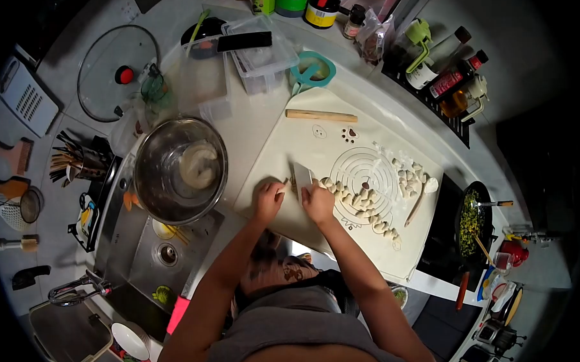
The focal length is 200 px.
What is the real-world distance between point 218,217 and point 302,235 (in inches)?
10.25

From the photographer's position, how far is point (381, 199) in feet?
2.047

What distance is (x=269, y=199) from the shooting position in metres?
0.518

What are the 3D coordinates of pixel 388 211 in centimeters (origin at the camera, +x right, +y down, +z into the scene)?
(34.3, 10.7, 62.4)

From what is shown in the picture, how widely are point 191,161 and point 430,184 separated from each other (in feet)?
2.730

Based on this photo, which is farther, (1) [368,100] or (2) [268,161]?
(1) [368,100]

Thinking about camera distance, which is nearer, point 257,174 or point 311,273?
point 311,273

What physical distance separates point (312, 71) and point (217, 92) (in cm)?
34.2

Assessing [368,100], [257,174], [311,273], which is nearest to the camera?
[311,273]

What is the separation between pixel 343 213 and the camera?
1.977ft

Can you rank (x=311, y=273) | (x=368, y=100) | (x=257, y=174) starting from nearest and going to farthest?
(x=311, y=273) < (x=257, y=174) < (x=368, y=100)

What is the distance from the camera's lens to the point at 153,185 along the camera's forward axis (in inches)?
19.84

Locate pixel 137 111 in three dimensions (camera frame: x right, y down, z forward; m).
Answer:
(-0.460, -0.212, 0.440)

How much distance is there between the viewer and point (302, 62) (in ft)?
1.897

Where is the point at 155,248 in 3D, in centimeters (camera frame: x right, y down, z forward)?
(-60.3, 30.6, 69.7)

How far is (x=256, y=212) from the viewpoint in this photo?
1.699 ft

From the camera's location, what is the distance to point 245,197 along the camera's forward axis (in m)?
0.574

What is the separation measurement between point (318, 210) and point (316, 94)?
1.294 feet

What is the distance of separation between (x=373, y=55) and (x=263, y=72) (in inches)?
13.51

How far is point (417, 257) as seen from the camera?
23.85 inches

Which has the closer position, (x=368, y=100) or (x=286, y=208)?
(x=286, y=208)

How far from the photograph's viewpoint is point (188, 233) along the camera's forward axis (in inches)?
28.58

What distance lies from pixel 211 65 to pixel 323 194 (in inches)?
23.32
